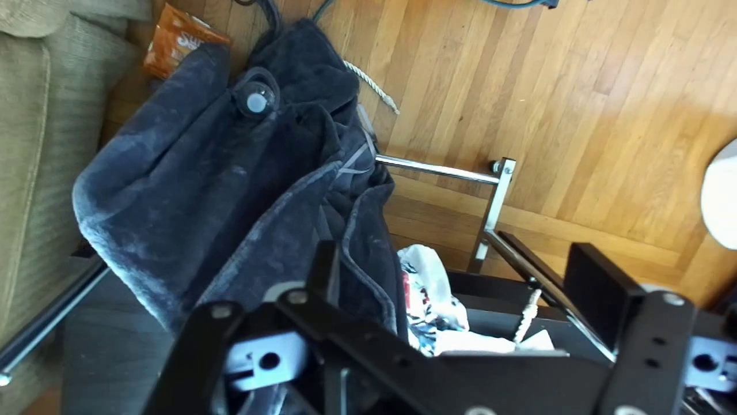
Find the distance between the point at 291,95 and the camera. approx. 0.843 m
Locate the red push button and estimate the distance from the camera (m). This photo doesn't show any red push button.
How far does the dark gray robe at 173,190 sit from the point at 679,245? approx. 1.346 m
